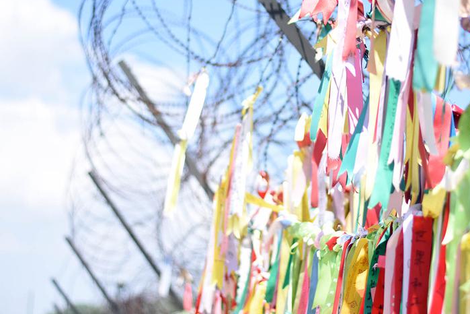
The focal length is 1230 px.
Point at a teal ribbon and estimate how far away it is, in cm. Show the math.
Pixel: (385, 149)
Endpoints: (382, 211), (395, 80)
Size in the image = sqrt((395 - 382)**2 + (211 - 80)**2) = 132 px
Actual size ~ 25.3 cm
Distance = focal length * actual size / size in the image = 1230 * 25.3 / 132 = 235.8 cm
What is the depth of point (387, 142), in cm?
239.6
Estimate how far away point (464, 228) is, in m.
2.101
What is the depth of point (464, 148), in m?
2.133
